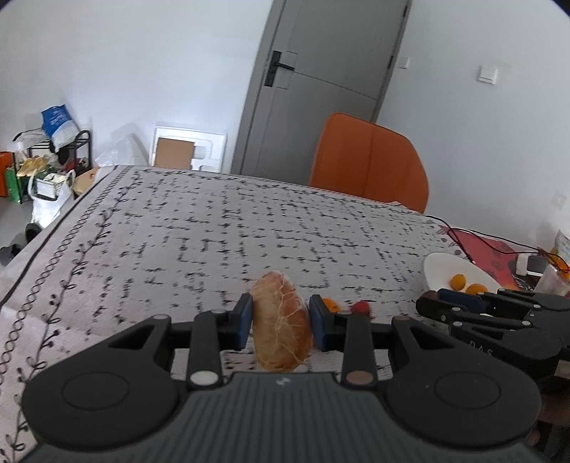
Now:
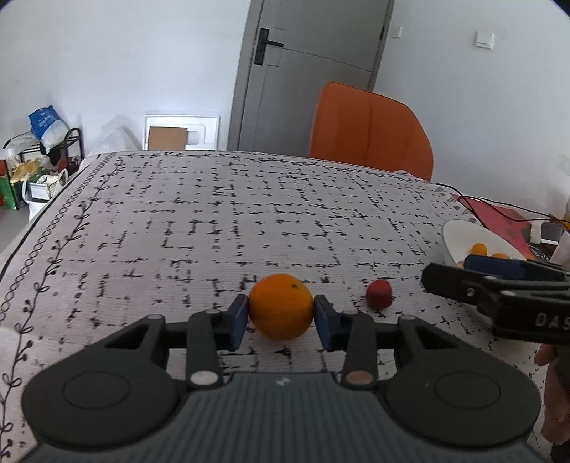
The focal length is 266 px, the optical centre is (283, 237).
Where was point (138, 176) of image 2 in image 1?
[154, 193]
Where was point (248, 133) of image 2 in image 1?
[253, 152]
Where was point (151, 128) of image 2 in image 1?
[160, 140]
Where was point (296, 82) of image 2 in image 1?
[304, 106]
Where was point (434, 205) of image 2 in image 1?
[422, 237]
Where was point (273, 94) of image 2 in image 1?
[280, 117]
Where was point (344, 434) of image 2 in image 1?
on the gripper
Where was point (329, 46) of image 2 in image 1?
[338, 72]
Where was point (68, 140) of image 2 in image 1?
[78, 141]
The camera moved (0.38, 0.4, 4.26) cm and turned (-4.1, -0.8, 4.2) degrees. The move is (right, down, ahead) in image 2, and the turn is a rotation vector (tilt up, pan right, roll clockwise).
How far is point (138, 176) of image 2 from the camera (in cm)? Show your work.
Match in image 1: (154, 193)
Lens distortion: too large to triangulate
Depth by eye ≈ 31.2 cm
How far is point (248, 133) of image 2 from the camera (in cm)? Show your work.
Match in image 1: (253, 152)
Lens distortion: too large to triangulate
Depth by eye ≈ 157.0 cm
